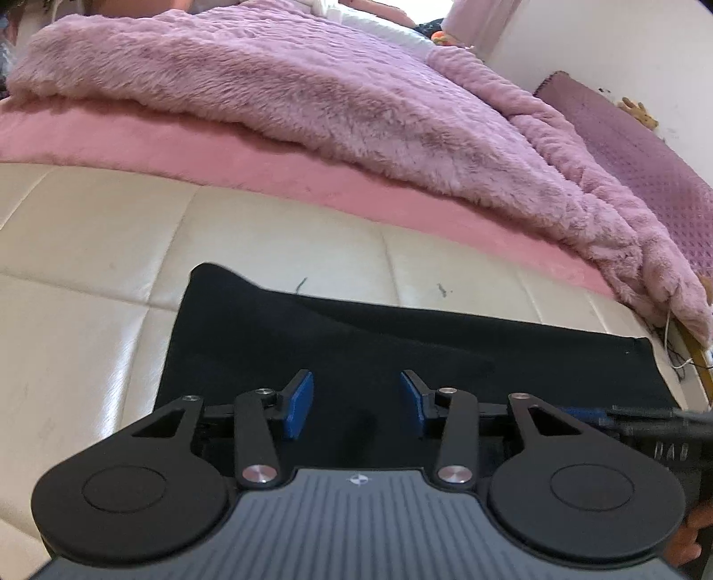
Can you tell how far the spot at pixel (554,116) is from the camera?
102.9 cm from the camera.
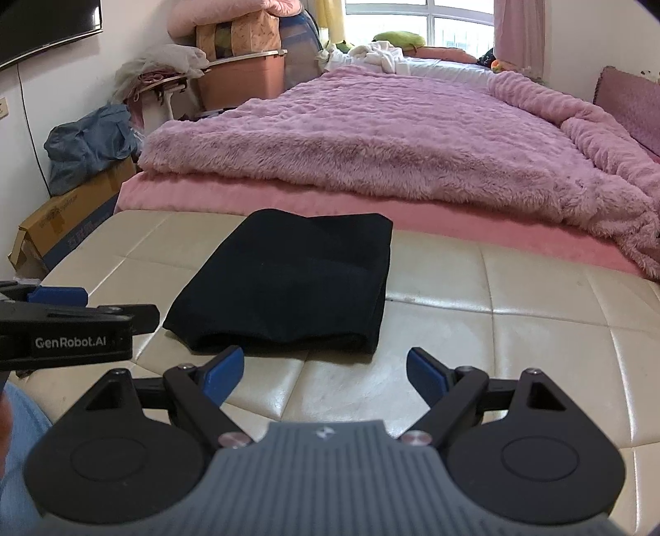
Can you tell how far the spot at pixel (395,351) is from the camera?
31.0 cm from the camera.
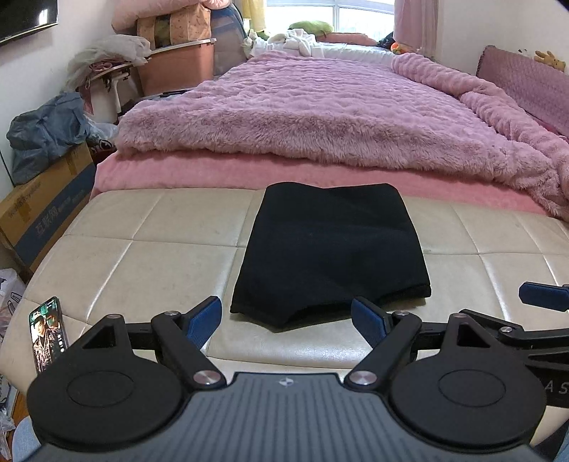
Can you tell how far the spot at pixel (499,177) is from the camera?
49.8 cm from the camera.
